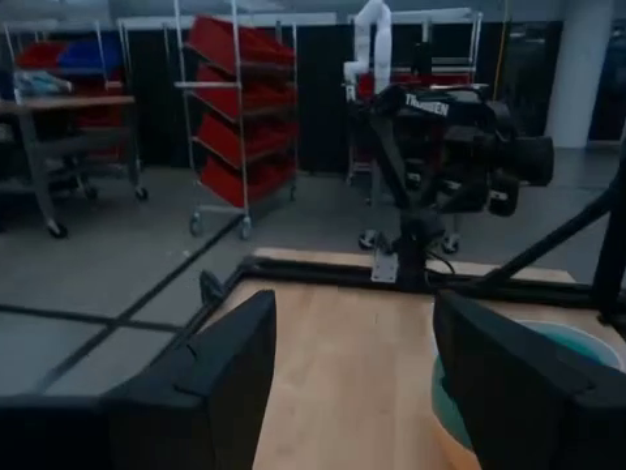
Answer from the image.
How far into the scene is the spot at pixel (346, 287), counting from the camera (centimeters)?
~90.2 cm

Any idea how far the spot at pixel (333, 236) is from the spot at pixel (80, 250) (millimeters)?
~1810 mm

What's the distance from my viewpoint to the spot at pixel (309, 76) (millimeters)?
~4276 mm

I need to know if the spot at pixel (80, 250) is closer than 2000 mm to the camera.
no

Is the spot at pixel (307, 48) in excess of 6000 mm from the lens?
no

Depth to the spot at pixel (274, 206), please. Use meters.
~3.852 m

